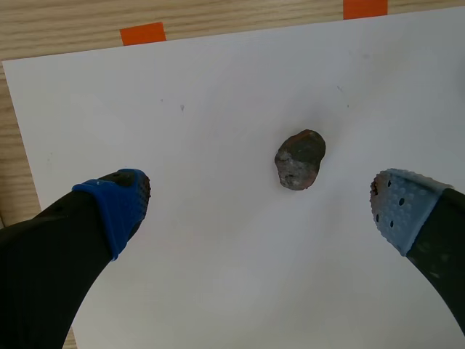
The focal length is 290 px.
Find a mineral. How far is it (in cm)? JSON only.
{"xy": [299, 159], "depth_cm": 12.6}
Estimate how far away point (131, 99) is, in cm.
13.6
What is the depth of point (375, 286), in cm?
16.1
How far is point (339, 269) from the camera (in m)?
0.158
